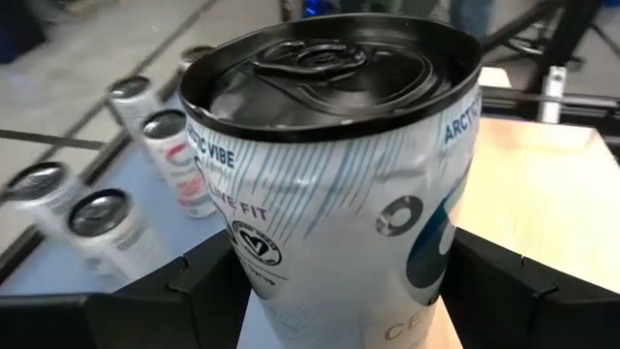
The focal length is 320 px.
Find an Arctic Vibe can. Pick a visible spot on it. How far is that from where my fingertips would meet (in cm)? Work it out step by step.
Where the fingertips would meet: at (342, 232), depth ≈ 11.0 cm
Arctic Vibe can: at (329, 184), depth ≈ 5.4 cm
Ahead = object depth − fingertip depth = 5.4 − 11.0 = -5.6 cm
Right of the fingertips ≈ -0.7 cm
Down from the fingertips ≈ -1.8 cm
Distance = √(ahead² + right² + down²) = √((-5.6)² + (-0.7)² + (-1.8)²) = 5.9 cm
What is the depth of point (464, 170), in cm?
6.4
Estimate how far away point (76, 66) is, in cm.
243.2
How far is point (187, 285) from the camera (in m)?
0.062
